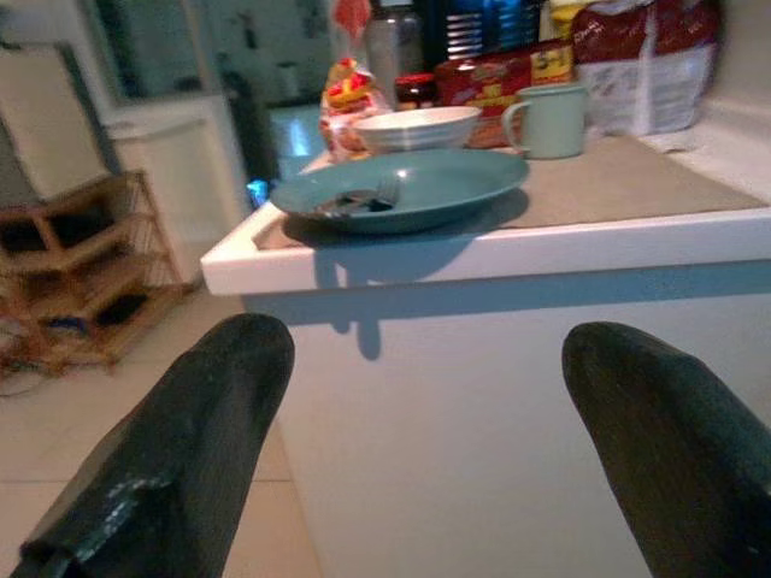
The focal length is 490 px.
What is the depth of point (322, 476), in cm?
46.7
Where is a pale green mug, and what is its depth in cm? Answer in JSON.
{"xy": [552, 118], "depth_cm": 52.4}
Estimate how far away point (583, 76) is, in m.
0.603
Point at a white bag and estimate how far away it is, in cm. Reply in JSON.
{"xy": [645, 59], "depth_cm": 57.1}
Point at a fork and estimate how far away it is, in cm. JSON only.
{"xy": [354, 199], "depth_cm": 43.5}
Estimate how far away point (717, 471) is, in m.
0.060
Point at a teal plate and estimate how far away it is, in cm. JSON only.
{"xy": [404, 188], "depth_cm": 46.9}
